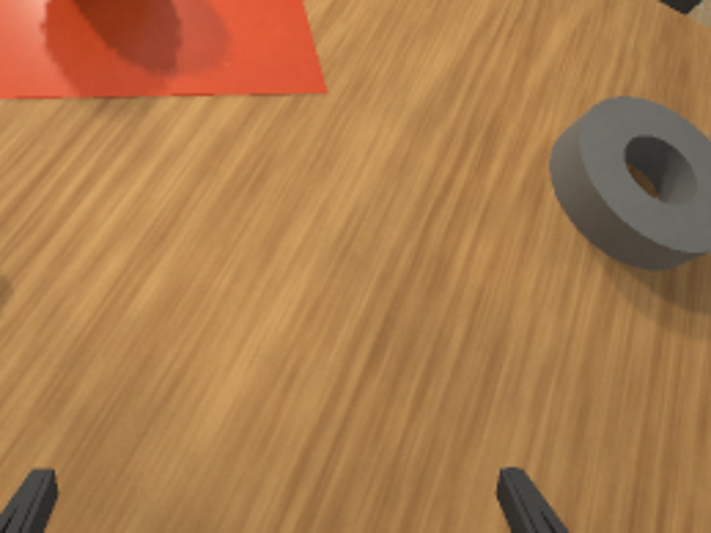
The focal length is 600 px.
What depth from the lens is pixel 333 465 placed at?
190 mm

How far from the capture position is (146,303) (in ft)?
0.610

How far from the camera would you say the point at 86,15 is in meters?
0.215

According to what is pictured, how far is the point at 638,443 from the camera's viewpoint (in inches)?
9.12

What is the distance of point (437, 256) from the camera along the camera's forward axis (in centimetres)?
23.1

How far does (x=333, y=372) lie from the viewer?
201mm

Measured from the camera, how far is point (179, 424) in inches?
7.00

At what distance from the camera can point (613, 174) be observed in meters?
0.250

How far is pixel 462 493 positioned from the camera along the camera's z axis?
0.202 meters
